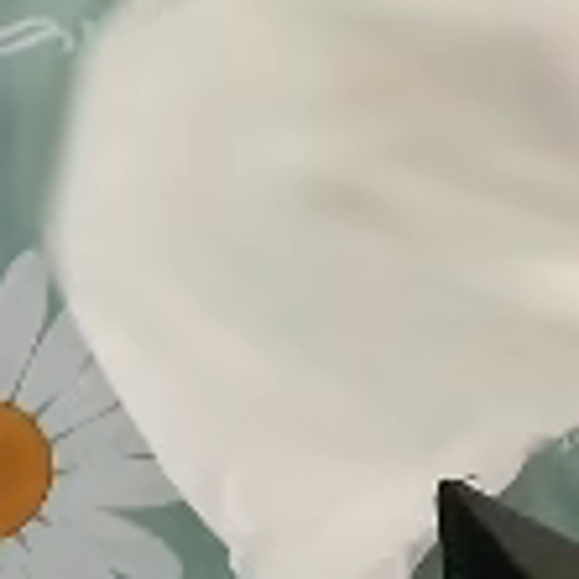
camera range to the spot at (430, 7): 373 mm
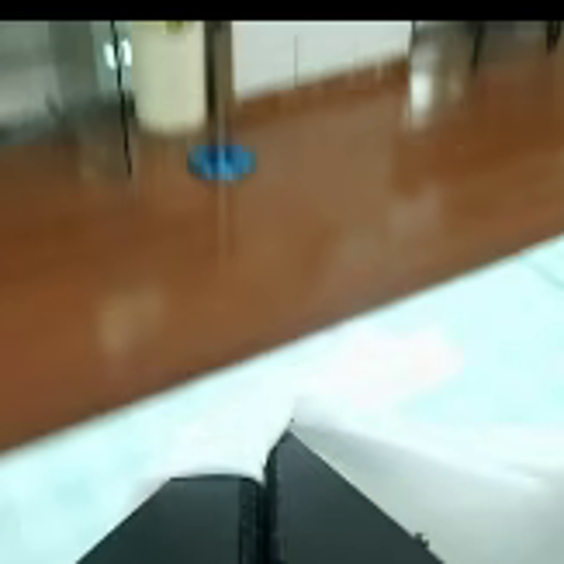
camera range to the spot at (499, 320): 1082 mm
